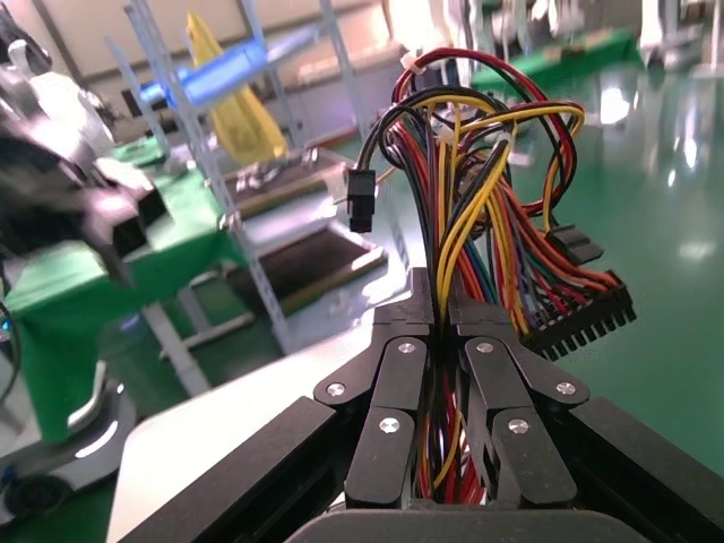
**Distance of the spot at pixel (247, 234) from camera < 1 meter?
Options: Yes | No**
No

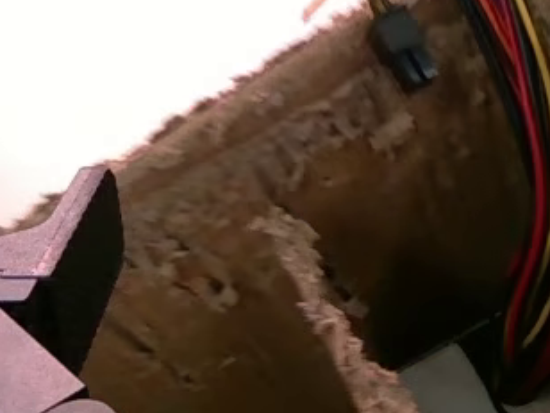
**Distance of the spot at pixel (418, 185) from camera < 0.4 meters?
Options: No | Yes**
Yes

